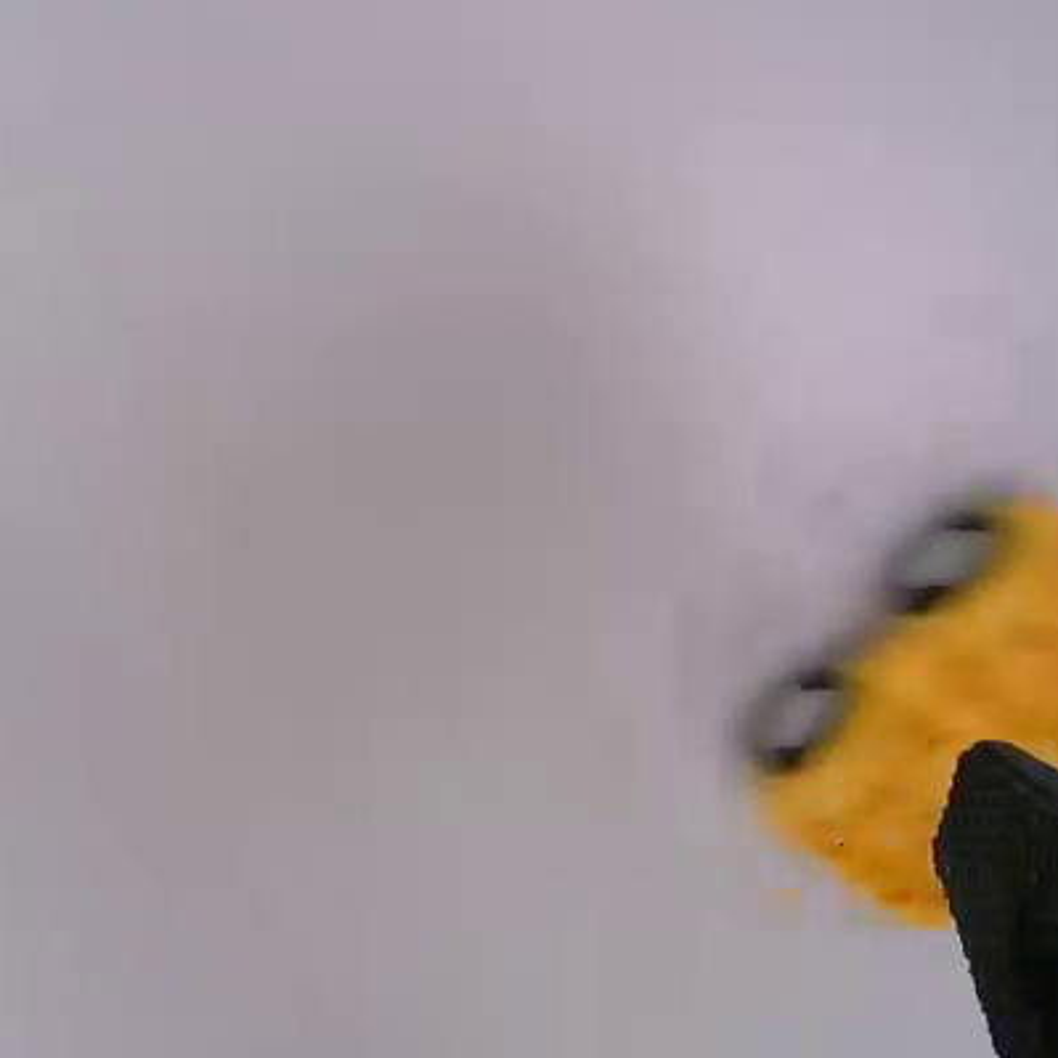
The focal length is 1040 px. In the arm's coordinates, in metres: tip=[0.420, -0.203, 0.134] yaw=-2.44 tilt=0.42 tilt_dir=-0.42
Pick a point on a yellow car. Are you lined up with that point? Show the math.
Yellow car: pixel (1019, 701)
Spot straight below the gripper: (570, 521)
Error right in the picture: about 0.098 m
Error up in the picture: about -0.034 m
Picture right, in the arm's axes = (cos(yaw), sin(yaw)) = (cos(-2.44), sin(-2.44)) = (-0.764, -0.645)
Picture up, in the arm's axes = (-sin(yaw), cos(yaw)) = (0.645, -0.764)
Move = error right * picture right + error up * picture up = 0.098 * (-0.764, -0.645) + (-0.034) * (0.645, -0.764) = (-0.097, -0.037) m
Goal = tip + move = (0.420, -0.203) + (-0.097, -0.037) = (0.323, -0.240) m
Length of the move = sqrt((-0.097)^2 + (-0.037)^2) = 0.104 m
Lined up (within 0.02 m)? 0.104 >= 0.02, so no
